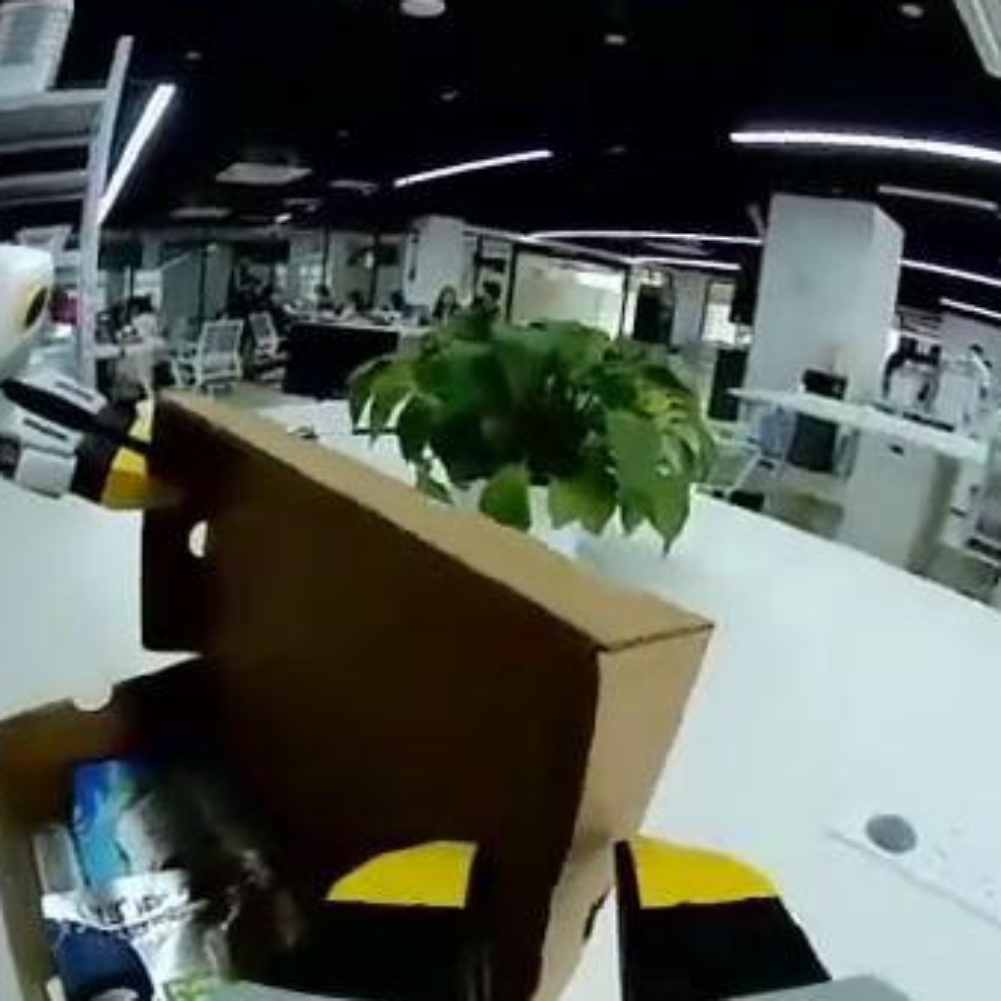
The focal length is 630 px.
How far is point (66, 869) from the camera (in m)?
0.230
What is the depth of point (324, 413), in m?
1.478
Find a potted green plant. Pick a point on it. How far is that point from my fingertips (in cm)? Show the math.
Where the fingertips would meet: at (602, 821), depth ≈ 12.8 cm
Potted green plant: at (558, 422), depth ≈ 55.2 cm
Ahead = object depth - fingertip depth = 55.2 - 12.8 = 42.4 cm
Right of the fingertips ≈ -0.4 cm
Down from the fingertips ≈ -18.6 cm
Straight-line distance = sqrt(ahead^2 + right^2 + down^2) = sqrt(42.4^2 + (-0.4)^2 + (-18.6)^2) = 46.3 cm
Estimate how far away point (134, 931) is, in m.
0.188
